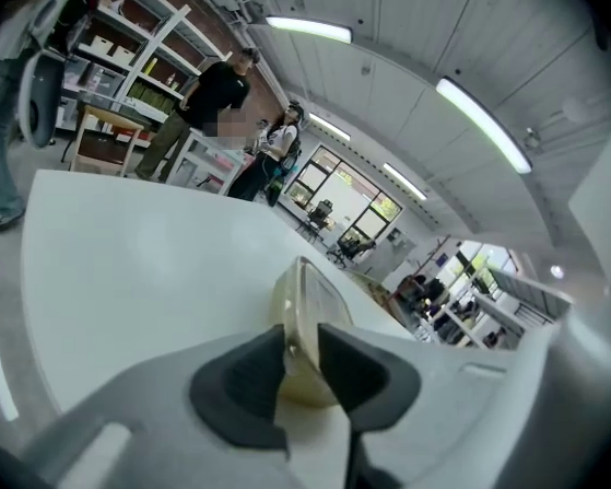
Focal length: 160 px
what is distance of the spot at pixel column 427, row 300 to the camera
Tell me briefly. The spot at pixel column 427, row 300 is at a depth of 469.0 cm.
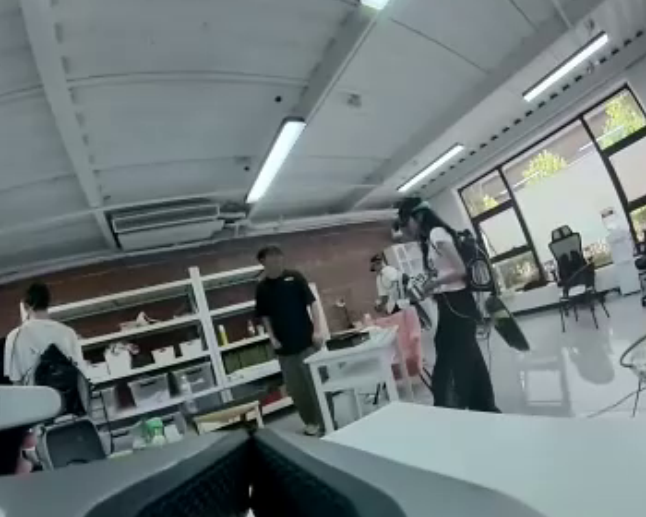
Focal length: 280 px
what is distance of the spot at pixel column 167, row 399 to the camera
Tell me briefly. The spot at pixel column 167, row 399 is at a depth of 235.7 cm.
